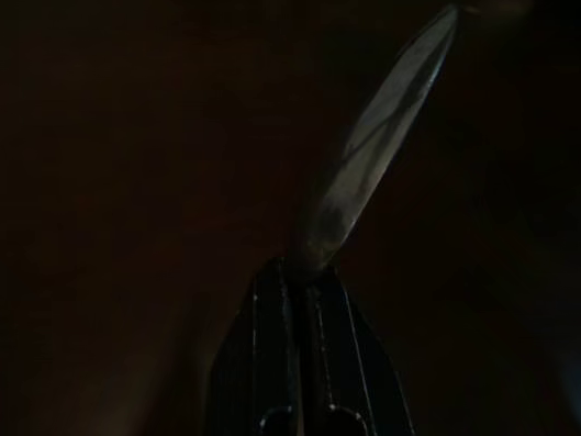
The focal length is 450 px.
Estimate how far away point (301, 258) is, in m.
0.082
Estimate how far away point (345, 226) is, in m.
0.078
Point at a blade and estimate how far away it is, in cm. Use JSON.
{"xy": [376, 138], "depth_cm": 7.4}
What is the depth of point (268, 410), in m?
0.065
